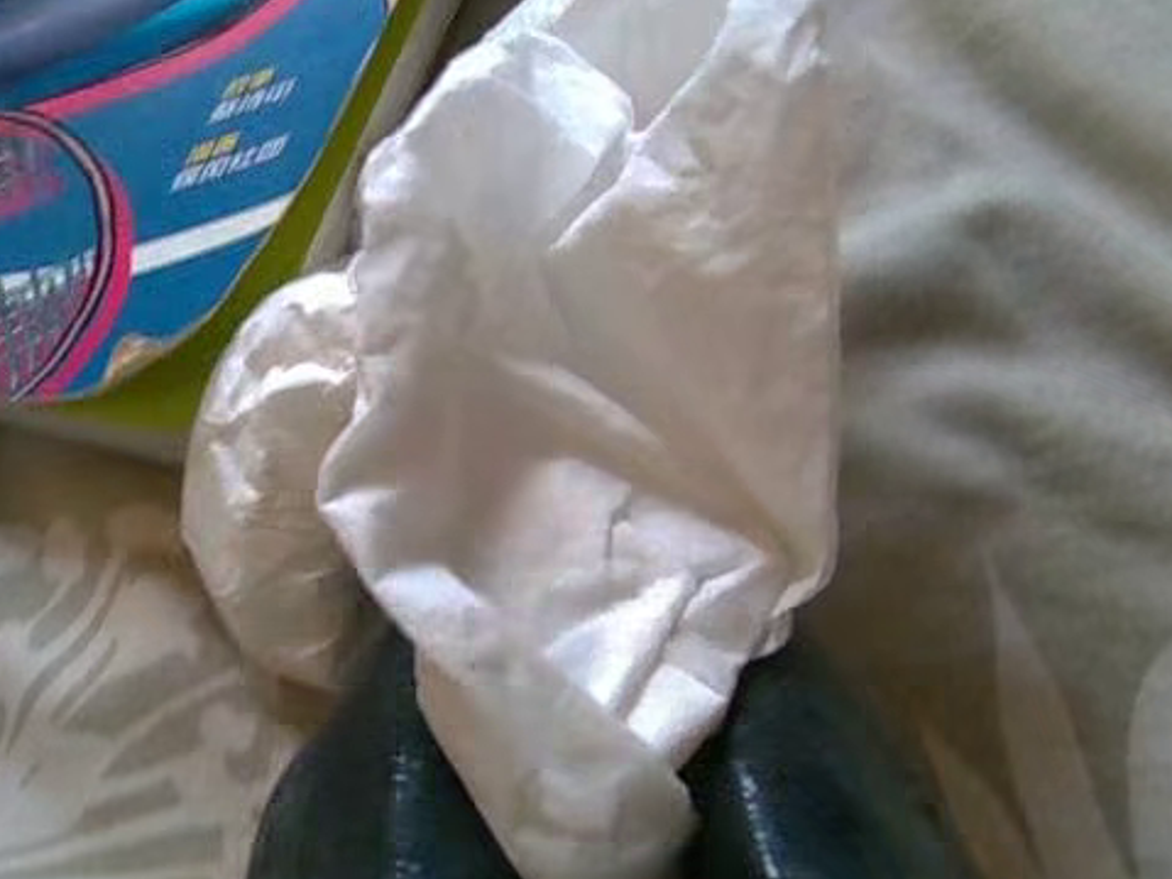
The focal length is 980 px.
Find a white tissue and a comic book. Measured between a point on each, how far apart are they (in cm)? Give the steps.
White tissue: pixel (578, 478), depth ≈ 7.6 cm
Comic book: pixel (55, 111), depth ≈ 11.4 cm
Offset across the image ≈ 7.5 cm
Depth offset = 11.4 - 7.6 = 3.8 cm
Distance = sqrt(offset across the image^2 + depth offset^2) = sqrt(7.5^2 + 3.8^2) = 8.4 cm
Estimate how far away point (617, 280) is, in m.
0.074
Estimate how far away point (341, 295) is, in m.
0.082
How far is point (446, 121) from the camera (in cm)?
7.8
